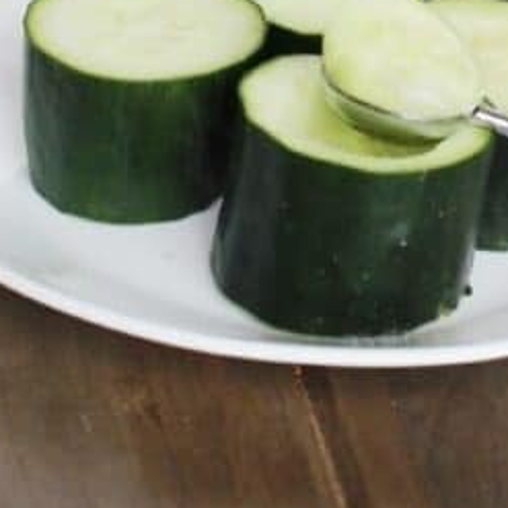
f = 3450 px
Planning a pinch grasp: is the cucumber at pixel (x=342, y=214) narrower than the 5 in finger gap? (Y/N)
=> Y.
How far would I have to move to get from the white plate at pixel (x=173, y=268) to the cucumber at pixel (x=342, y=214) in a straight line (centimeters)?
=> About 4.5 cm.
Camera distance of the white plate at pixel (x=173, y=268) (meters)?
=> Maybe 0.673 m.
